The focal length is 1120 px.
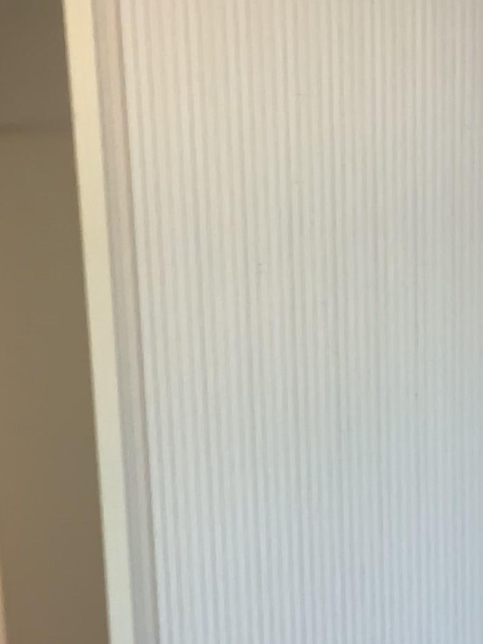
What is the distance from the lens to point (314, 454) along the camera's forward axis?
136 centimetres

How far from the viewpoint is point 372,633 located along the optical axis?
57.1 inches

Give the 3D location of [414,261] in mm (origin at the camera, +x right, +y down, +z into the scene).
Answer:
(214, -75, 1377)

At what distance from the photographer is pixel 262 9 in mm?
1215

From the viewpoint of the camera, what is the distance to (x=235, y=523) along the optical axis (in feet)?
4.33

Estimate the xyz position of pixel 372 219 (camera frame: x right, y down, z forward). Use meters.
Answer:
(0.16, -0.12, 1.34)

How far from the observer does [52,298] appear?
4.15 ft

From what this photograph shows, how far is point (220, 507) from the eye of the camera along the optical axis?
4.29 feet

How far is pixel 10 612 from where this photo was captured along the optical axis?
1.58 metres

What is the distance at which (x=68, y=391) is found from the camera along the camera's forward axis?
4.15 feet

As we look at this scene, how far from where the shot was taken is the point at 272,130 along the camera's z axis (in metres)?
1.25
